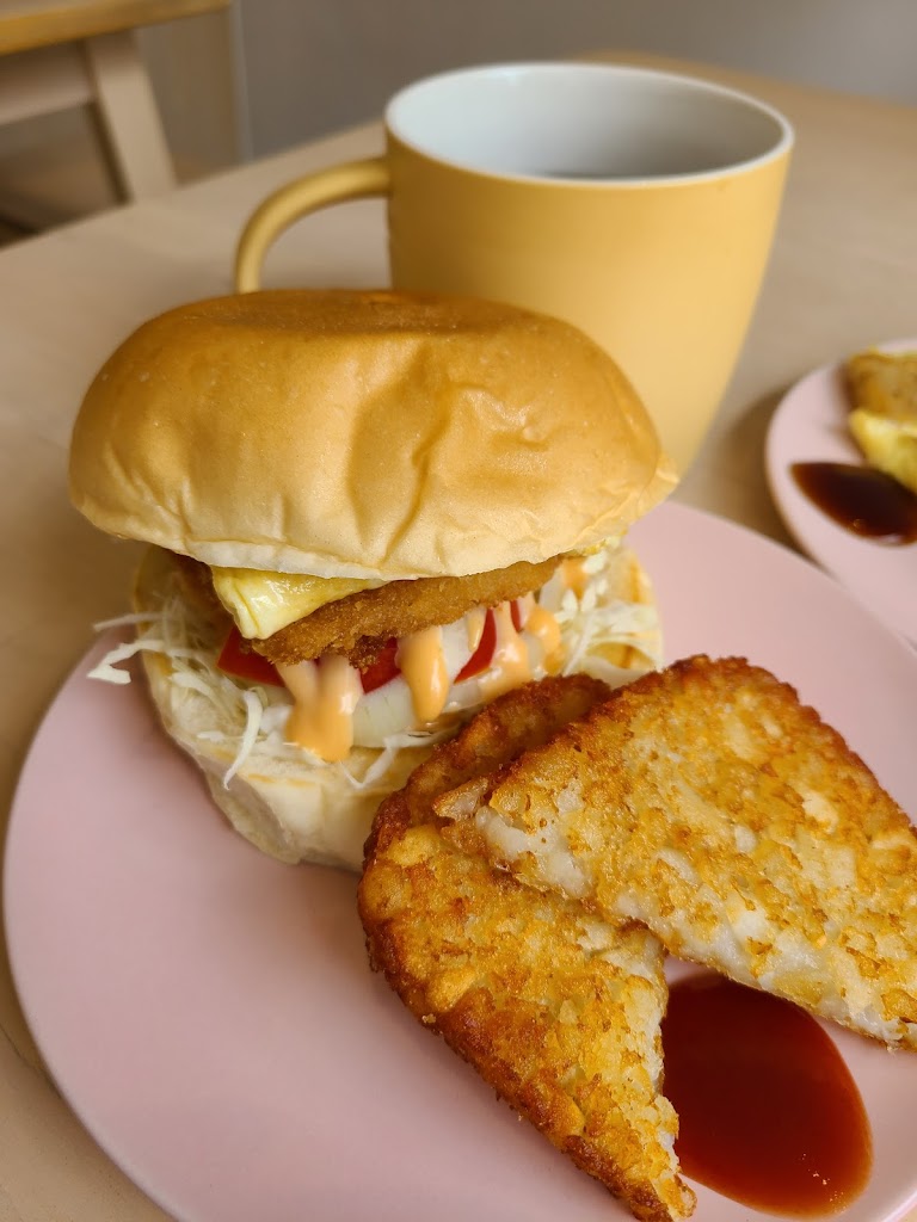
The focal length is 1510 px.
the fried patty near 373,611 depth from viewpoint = 28.2 cm.
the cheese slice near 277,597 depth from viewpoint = 27.2 cm.
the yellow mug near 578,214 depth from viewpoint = 30.5 cm.
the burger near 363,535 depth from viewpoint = 26.3 cm.
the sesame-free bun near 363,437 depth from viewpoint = 26.5 cm.
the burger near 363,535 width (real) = 11.3 cm.
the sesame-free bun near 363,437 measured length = 10.4 cm.
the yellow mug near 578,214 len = 10.7 cm.
